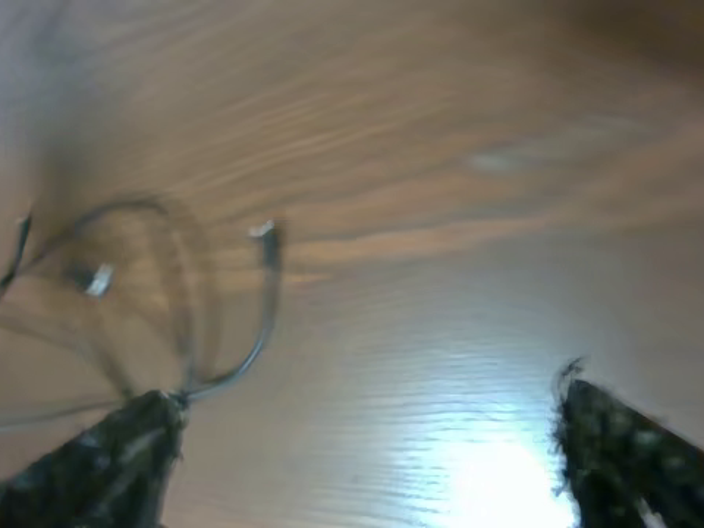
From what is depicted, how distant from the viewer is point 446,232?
10.25 inches

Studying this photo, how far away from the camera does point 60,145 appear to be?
40.8 centimetres

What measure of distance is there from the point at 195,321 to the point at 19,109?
276 mm

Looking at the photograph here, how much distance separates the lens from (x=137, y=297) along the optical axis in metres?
0.378

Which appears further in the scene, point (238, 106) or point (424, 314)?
point (238, 106)

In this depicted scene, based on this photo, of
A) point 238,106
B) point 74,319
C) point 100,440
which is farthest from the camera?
point 74,319

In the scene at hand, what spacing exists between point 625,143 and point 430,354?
144 mm

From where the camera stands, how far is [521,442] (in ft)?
0.822

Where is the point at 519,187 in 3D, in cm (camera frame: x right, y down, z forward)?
(8.5, -3.9, 24.1)

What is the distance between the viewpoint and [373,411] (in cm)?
28.9

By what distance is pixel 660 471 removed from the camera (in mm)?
68

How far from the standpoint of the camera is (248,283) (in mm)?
325

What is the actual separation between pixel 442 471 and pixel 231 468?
16.1 centimetres

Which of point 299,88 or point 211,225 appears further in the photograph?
point 211,225

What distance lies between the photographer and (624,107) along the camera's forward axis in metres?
0.218

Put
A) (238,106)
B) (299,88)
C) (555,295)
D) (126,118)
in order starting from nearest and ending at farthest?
(555,295) → (299,88) → (238,106) → (126,118)

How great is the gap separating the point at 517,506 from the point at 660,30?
243 mm

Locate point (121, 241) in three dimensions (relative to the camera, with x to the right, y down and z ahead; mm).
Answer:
(-186, -18, 382)

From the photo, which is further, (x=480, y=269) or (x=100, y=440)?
(x=480, y=269)

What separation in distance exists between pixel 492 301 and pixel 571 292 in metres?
0.039

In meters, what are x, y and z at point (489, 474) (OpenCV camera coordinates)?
(0.075, 0.115, 0.260)

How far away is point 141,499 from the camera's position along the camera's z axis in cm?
7.9

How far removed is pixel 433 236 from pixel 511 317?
0.195 ft
